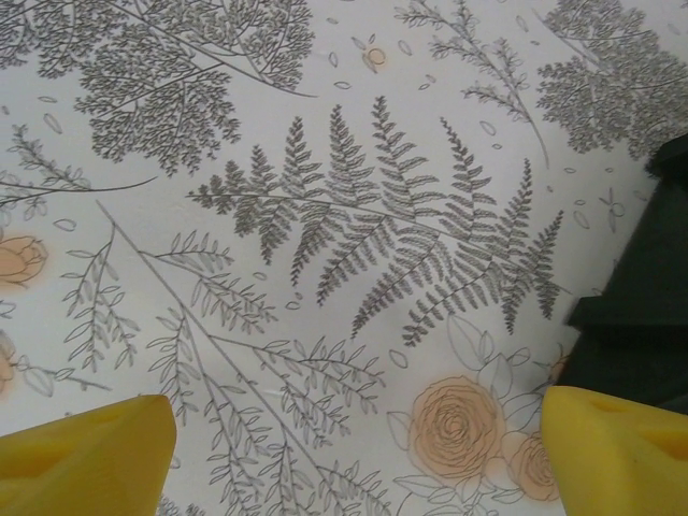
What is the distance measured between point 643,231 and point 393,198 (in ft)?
0.384

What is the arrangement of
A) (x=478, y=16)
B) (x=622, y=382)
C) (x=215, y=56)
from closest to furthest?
(x=622, y=382) → (x=215, y=56) → (x=478, y=16)

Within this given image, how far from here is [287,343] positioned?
0.158 meters

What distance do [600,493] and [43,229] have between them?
0.179 metres

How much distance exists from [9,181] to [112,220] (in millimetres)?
38

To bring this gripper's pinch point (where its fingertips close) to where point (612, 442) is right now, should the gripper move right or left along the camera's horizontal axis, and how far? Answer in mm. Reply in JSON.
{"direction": "right", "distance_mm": 42}

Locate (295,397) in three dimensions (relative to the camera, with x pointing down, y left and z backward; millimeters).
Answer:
(52, 20, -156)

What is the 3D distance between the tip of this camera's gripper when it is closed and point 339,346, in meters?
0.068

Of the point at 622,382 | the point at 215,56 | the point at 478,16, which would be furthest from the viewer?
the point at 478,16

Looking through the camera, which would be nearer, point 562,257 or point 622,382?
point 622,382

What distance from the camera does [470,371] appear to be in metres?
0.170

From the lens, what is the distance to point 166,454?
0.091 m

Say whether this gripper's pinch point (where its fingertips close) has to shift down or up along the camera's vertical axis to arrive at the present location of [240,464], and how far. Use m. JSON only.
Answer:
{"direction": "down", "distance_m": 0.039}

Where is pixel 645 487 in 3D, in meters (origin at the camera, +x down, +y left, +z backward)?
(0.034, -0.045, -0.062)

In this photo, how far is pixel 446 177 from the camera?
0.592 ft

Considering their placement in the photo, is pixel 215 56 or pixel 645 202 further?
pixel 645 202

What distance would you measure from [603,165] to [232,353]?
18.7cm

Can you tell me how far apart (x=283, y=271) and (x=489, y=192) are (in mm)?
96

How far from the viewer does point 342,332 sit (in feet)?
0.533

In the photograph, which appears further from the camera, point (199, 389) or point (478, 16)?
point (478, 16)

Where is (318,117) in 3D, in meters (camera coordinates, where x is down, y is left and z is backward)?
(-0.059, 0.012, -0.174)

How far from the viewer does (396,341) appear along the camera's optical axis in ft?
0.544

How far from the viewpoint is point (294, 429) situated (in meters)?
0.154

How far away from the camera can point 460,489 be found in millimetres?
162

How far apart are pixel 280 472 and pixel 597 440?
113 mm

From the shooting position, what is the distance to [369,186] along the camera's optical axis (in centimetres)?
17.3

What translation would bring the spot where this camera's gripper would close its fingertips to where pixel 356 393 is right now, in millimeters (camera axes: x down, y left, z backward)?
(17, -2, -66)
